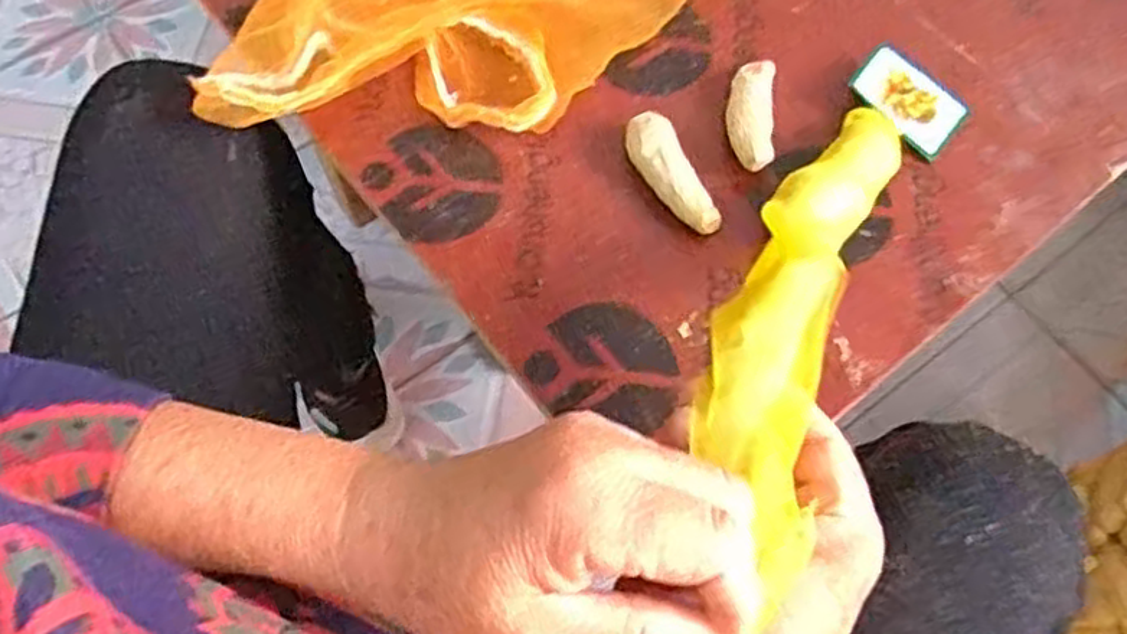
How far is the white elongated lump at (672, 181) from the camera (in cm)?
46.7
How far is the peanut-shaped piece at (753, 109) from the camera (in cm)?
48.1
